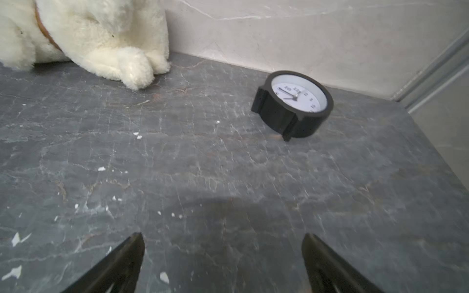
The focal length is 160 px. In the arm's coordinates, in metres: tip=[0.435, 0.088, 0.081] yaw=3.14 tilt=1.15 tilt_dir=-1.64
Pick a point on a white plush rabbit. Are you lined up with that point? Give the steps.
White plush rabbit: at (101, 38)
Spot straight below the gripper: (215, 258)
Offset right in the image ≈ -0.169 m
Offset up in the image ≈ 0.221 m
Image right, in the arm's axes = (cos(yaw), sin(yaw)) = (cos(3.14), sin(3.14)) = (-1.000, 0.002)
Image up, in the arm's axes = (-sin(yaw), cos(yaw)) = (-0.002, -1.000)
Move = offset right × image right + offset up × image up = -0.169 × (-1.000, 0.002) + 0.221 × (-0.002, -1.000) = (0.169, -0.221) m
New position = tip + move = (0.435, 0.088) + (0.169, -0.221) = (0.604, -0.133) m
Length of the move = √(0.169² + (-0.221)²) = 0.278 m
Lined up (within 0.02 m)? 0.278 ≥ 0.02, so no
